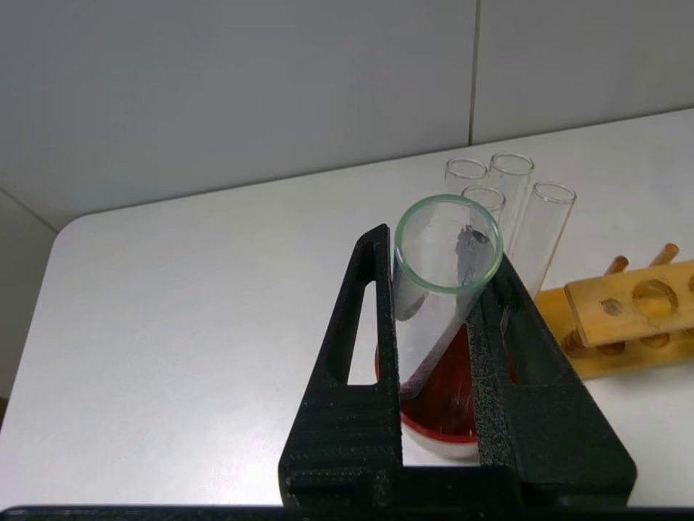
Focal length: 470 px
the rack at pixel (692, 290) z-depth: 9.1 inches
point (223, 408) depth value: 13.3 inches
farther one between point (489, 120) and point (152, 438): Point (489, 120)
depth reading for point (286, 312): 14.4 inches
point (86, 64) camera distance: 12.8 inches
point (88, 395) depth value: 14.4 inches
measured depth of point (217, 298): 15.1 inches
